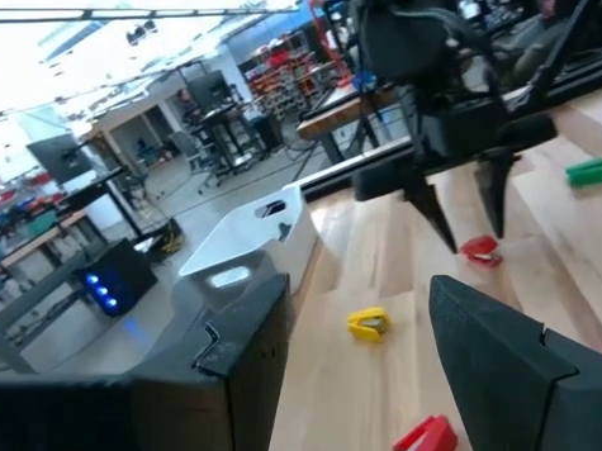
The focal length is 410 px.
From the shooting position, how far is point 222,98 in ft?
17.04

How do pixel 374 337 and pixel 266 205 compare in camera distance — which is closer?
pixel 374 337

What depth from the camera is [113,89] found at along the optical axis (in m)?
4.89

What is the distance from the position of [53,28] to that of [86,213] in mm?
2067

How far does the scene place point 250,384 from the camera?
0.222 ft

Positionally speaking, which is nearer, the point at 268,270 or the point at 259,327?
the point at 259,327

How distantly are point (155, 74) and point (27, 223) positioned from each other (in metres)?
2.41

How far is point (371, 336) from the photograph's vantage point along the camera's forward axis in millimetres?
372

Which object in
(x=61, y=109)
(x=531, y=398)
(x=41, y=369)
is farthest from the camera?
(x=61, y=109)

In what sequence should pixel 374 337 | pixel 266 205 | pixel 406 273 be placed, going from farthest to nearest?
pixel 266 205
pixel 406 273
pixel 374 337

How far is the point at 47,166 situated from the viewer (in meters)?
3.65

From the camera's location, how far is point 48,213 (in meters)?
3.61

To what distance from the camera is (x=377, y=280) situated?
1.503 feet

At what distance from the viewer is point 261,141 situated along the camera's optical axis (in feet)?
17.23

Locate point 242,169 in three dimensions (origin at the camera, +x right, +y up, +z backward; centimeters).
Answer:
(-74.7, 73.0, -541.2)

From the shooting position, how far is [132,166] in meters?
5.00

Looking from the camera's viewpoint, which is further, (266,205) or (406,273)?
(266,205)

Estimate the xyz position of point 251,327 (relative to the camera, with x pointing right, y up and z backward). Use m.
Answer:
(-0.009, -0.018, -0.074)

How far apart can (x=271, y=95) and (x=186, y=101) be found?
1.04 metres

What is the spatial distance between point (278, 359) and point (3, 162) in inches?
182.66

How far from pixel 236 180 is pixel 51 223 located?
2160 millimetres

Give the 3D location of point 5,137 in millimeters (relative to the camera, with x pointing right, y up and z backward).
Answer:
(-2678, 800, -3907)

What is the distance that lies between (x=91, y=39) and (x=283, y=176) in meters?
2.65
